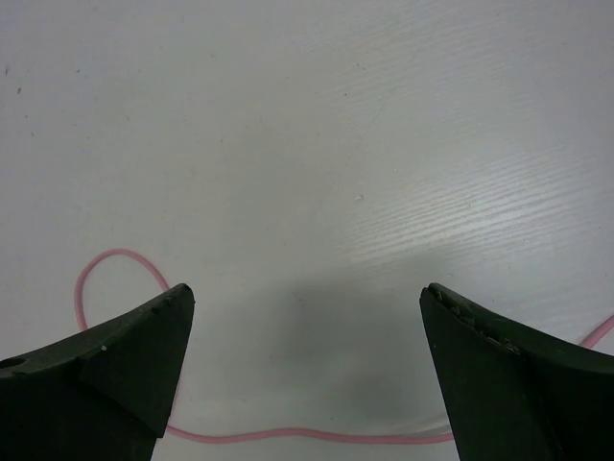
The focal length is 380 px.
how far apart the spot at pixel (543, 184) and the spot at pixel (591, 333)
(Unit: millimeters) approx. 89 mm
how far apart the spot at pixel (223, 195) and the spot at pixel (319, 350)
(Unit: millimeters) approx. 131 mm
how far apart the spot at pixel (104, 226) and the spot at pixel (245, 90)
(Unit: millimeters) approx. 161 mm
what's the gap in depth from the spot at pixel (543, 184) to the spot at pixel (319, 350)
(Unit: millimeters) approx. 33 mm
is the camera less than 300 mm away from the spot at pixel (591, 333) yes
